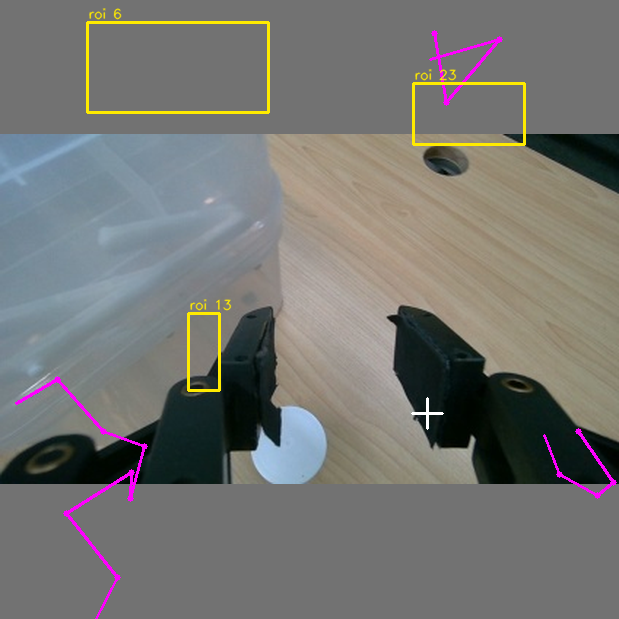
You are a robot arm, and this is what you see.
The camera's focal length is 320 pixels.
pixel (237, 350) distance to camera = 79 millimetres.
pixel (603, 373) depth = 239 millimetres.
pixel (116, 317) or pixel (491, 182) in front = Pixel (116, 317).
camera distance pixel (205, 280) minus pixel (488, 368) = -84 millimetres.
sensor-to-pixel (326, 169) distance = 337 millimetres.
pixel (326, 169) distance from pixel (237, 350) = 305 millimetres.
